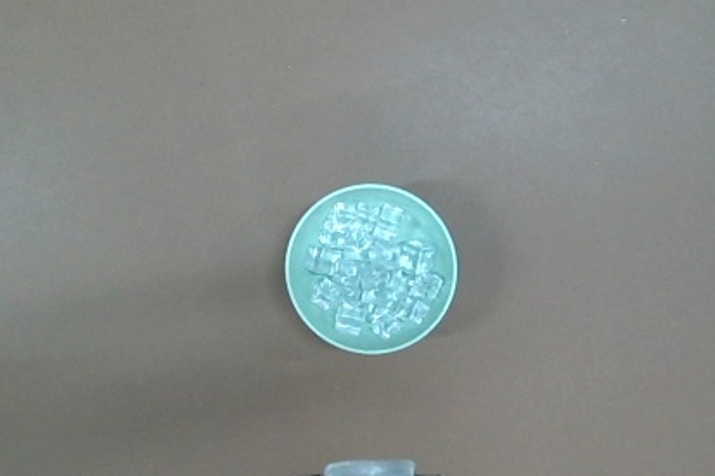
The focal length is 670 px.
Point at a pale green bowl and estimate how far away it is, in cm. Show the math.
Position in the image: (425, 224)
Endpoints: (286, 269), (456, 269)
Size in the image = 456 - 286 = 170 px
True size ≈ 13.5 cm
Depth = focal length * true size / size in the image = 670 * 13.5 / 170 = 53.2 cm
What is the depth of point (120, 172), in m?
0.56
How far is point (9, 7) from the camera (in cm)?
54.4
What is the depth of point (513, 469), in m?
0.60
